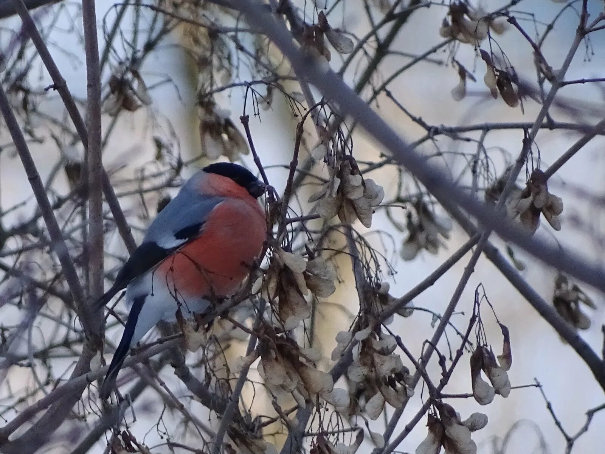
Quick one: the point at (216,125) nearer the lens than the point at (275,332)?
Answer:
no
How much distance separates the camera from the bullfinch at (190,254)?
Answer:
25.3 inches
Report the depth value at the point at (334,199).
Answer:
19.0 inches
